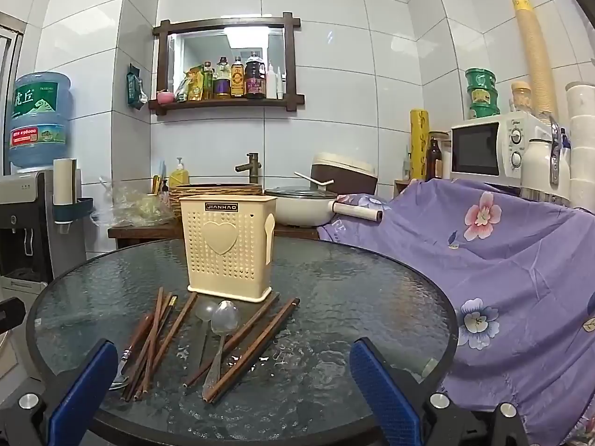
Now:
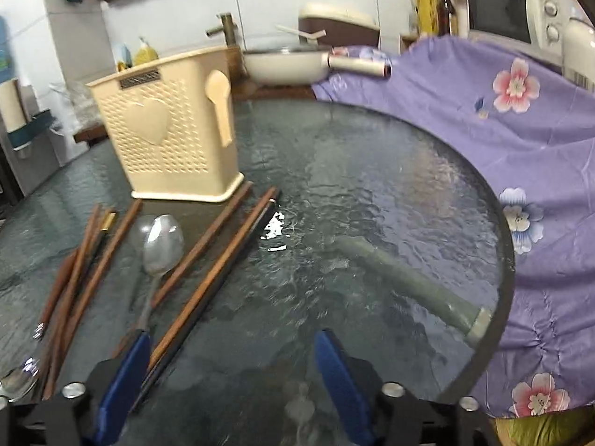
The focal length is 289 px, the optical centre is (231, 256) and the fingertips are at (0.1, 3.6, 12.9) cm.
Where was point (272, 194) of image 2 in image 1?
[293, 300]
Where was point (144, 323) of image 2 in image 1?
[218, 358]
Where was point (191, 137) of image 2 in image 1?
[248, 254]
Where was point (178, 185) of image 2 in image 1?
[227, 287]
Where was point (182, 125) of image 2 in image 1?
[243, 245]
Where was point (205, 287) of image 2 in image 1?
[256, 344]
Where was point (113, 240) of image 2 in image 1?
[182, 312]
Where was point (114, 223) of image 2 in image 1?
[177, 302]
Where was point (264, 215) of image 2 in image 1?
[289, 311]
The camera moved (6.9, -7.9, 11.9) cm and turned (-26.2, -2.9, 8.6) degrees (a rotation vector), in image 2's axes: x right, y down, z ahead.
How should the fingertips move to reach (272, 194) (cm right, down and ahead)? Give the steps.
Match in image 1: (293, 300)
Lens distortion: too large to triangulate
Depth by eye ~ 29.3 cm
Right of the camera = (x - centre x) * depth / focal length = (272 - 231) * 29.3 / 289 = 4.2 cm
Down from the camera = (y - centre y) * depth / focal length = (194 - 256) * 29.3 / 289 = -6.3 cm
Offset = (right, down, depth) - fingertips = (4.2, -6.3, 29.3) - (0.1, 3.6, 12.9) = (4.1, -9.9, 16.4) cm
Between the fingers? no
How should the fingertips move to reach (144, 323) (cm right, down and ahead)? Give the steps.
Match in image 1: (218, 358)
Lens distortion: small
Without the rotation = (218, 358) rotated by (26.2, 2.9, -8.6) degrees = (238, 222)
Disparity in y = 222 - 323 = -101 px
Pixels from centre = 222 - 256 = -34 px
Depth = (focal length * move down - pixels from centre * move ahead) / disparity = (289 * (-7.9) - (-34) * 11.9) / (-101) = (-2283.1 - (-404.6)) / (-101) = -1878.5 / (-101) = 18.6 cm
Right of the camera ~ -5.9 cm
Down from the camera ~ 4.6 cm
Offset = (right, down, depth) - fingertips = (-5.9, 4.6, 18.6) - (0.1, 3.6, 12.9) = (-6.0, 1.0, 5.7) cm
Between the fingers? no
